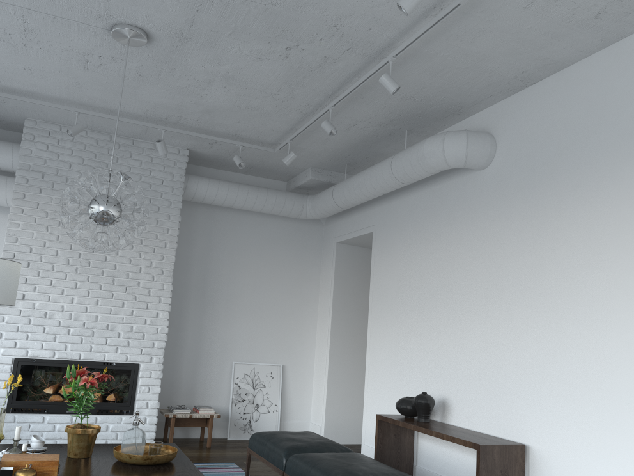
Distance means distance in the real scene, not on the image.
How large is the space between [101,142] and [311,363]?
3.65m

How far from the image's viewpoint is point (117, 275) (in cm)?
588

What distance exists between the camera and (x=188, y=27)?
12.6ft

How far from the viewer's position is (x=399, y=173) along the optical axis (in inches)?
203

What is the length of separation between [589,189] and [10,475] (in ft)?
12.2

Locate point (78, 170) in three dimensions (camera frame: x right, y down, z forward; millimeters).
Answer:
(-2481, -701, 5882)

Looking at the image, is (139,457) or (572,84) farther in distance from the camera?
(572,84)

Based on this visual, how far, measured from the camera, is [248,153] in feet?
21.0

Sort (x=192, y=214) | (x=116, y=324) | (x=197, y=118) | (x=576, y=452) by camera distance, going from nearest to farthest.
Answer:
(x=576, y=452)
(x=197, y=118)
(x=116, y=324)
(x=192, y=214)

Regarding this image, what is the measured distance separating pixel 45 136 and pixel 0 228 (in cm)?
113

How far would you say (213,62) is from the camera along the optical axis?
430 cm

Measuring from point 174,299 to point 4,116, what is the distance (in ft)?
8.65

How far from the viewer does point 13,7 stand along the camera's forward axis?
147 inches

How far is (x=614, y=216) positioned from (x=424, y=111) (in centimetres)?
195

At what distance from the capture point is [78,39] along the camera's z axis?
411 cm

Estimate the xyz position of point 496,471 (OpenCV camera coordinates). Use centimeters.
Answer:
(117, 153, 371)

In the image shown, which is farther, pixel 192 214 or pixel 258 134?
pixel 192 214

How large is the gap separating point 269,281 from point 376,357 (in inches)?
75.0

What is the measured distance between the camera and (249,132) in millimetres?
5741

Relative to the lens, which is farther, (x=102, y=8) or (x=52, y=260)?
(x=52, y=260)

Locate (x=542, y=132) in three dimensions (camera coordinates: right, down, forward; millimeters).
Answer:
(1645, -768, 4143)

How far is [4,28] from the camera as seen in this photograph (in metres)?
4.01

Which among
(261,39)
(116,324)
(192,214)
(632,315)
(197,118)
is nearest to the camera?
(632,315)
